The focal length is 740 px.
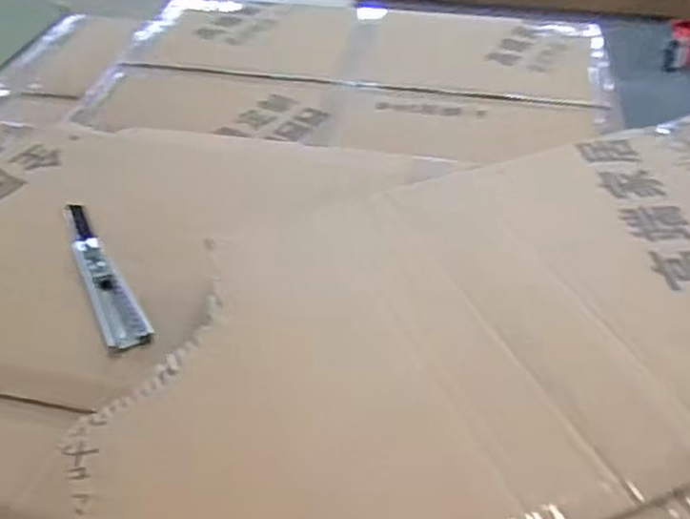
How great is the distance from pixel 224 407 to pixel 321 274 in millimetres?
134

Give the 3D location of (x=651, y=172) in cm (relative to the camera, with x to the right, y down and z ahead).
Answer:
(27.1, -7.7, 65.1)

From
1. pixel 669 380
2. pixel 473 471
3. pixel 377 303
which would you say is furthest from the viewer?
pixel 377 303

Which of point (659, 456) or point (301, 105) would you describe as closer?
point (659, 456)

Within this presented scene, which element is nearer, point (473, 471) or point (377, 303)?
point (473, 471)

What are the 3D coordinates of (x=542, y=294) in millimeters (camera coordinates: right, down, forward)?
(139, 24, 518)

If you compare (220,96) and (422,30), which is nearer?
(220,96)

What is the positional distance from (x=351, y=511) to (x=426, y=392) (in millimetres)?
93

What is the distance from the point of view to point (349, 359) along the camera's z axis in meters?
0.48

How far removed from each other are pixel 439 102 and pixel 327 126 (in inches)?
7.20

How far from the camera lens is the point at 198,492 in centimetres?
40.9

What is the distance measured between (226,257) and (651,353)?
0.31 meters

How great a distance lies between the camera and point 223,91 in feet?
3.80

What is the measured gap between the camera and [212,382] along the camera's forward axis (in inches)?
18.40

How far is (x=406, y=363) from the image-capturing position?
0.47m

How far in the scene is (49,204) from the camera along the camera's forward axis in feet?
2.37

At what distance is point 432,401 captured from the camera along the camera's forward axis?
450 mm

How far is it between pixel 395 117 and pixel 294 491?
78.1cm

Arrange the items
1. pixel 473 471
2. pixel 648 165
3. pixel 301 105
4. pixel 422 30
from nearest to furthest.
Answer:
pixel 473 471
pixel 648 165
pixel 301 105
pixel 422 30

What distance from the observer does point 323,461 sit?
0.42 meters

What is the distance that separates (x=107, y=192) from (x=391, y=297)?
35.7 centimetres

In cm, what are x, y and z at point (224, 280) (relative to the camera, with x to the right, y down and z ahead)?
(-8.8, 1.5, 54.1)

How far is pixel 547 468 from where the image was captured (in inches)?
16.14
